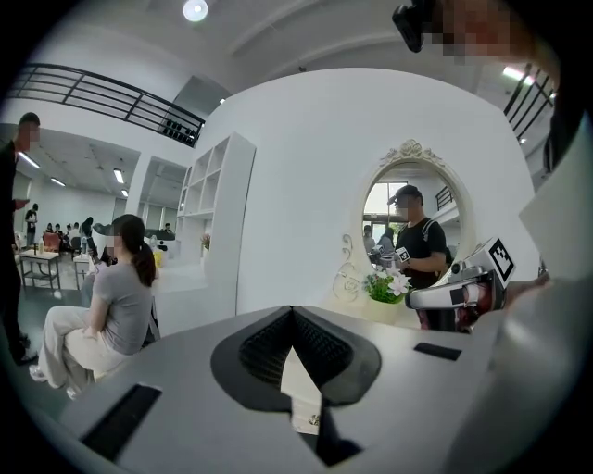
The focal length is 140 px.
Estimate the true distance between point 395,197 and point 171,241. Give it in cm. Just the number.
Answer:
240.1
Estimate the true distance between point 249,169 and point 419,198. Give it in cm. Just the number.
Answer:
115.9
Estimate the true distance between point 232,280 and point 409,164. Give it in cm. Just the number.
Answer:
132.2
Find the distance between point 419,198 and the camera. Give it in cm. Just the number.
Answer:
48.6
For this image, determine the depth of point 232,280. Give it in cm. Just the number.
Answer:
100.6
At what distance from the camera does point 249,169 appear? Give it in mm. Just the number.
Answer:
1071
